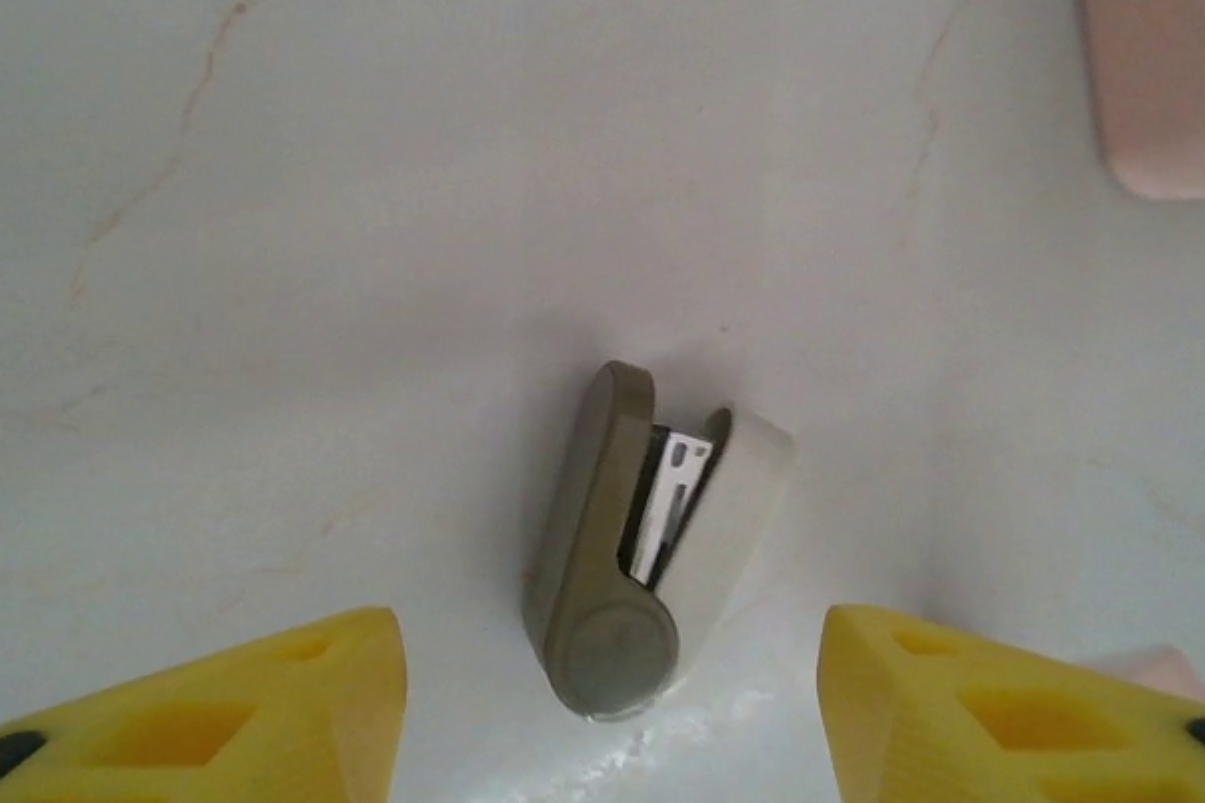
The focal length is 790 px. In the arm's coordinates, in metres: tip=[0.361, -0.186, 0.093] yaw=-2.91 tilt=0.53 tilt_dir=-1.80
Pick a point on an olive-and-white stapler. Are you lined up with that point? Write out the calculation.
Olive-and-white stapler: at (639, 537)
Where the gripper would land: (521, 526)
Offset right in the picture ≈ 0.020 m
Offset up in the picture ≈ 0.001 m
Picture right, in the arm's axes = (cos(yaw), sin(yaw)) = (cos(-2.91), sin(-2.91)) = (-0.973, -0.230)
Picture up, in the arm's axes = (-sin(yaw), cos(yaw)) = (0.230, -0.973)
Move = offset right * picture right + offset up * picture up = 0.020 * (-0.973, -0.230) + 0.001 * (0.230, -0.973) = (-0.019, -0.006) m
Target = tip + move = (0.361, -0.186) + (-0.019, -0.006) = (0.342, -0.192) m
Length of the move = sqrt((-0.019)^2 + (-0.006)^2) = 0.01992 m
Lined up (within 0.02 m)? 0.01992 < 0.02, so yes
